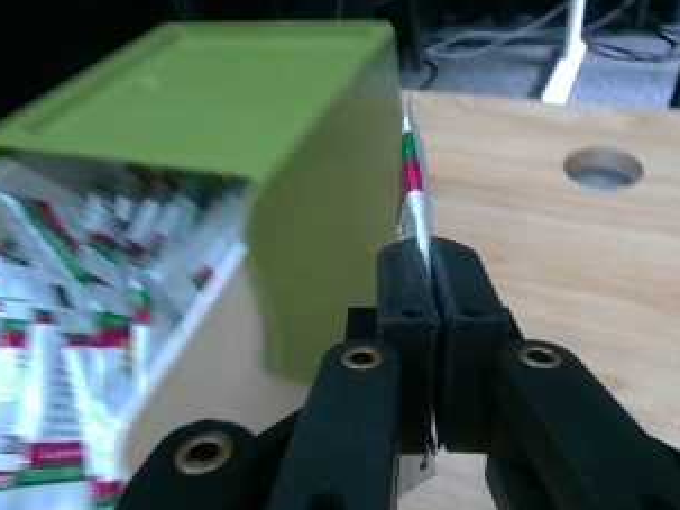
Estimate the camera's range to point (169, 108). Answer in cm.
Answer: ~20.3 centimetres
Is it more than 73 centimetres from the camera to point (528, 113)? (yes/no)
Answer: no
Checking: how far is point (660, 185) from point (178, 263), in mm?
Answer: ~290 millimetres
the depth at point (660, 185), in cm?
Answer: ~29.5 centimetres
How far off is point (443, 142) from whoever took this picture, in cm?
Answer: ~37.6 centimetres
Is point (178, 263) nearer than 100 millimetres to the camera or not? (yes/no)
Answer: no
